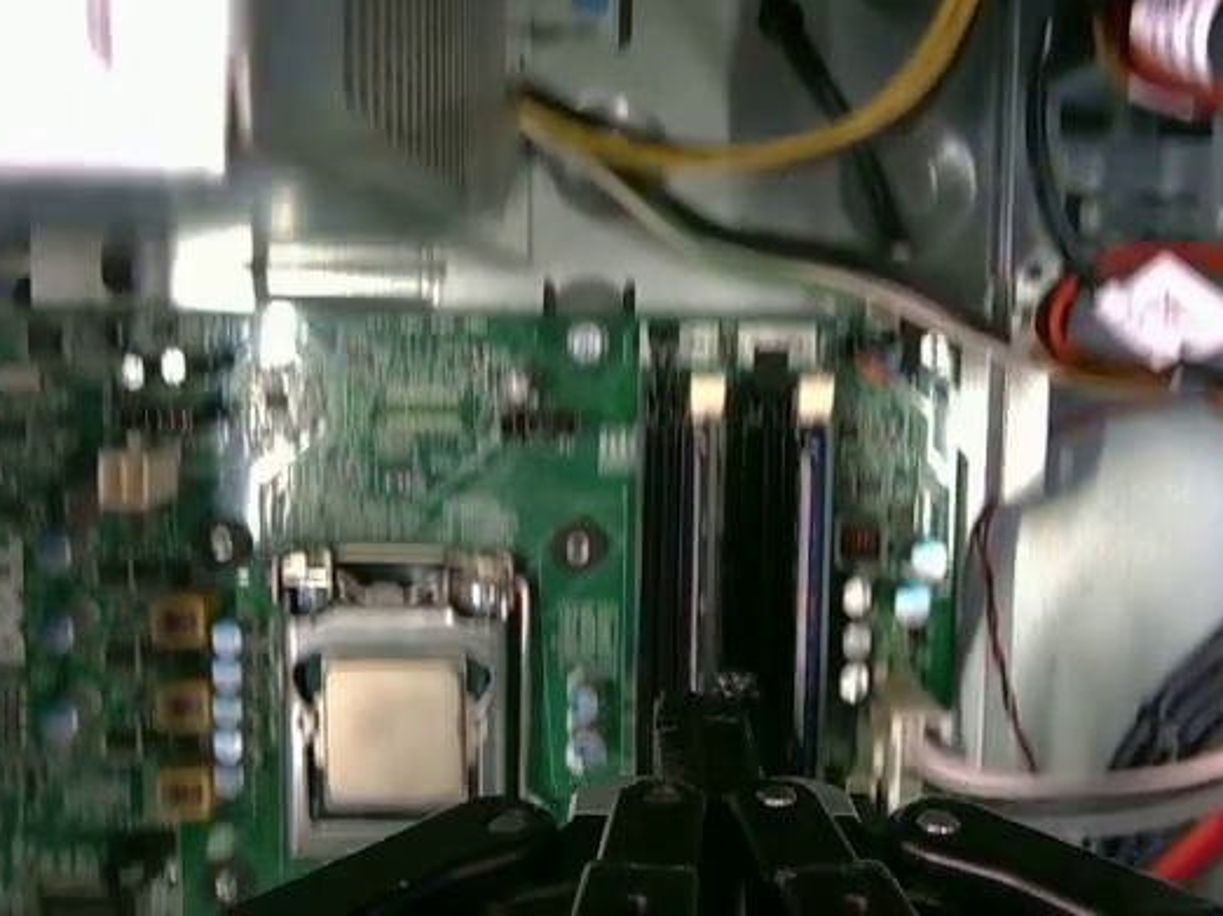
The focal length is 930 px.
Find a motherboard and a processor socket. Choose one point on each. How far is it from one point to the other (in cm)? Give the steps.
Motherboard: pixel (268, 586), depth ~ 19.4 cm
Processor socket: pixel (394, 734), depth ~ 19.3 cm
Offset across the image ~ 4.1 cm
Depth offset = 19.4 - 19.3 = 0.1 cm
Distance = sqrt(offset across the image**2 + depth offset**2) = sqrt(4.1**2 + 0.1**2) = 4.1 cm
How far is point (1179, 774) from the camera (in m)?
0.149
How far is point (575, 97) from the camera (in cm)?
20.4
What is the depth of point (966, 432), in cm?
20.6
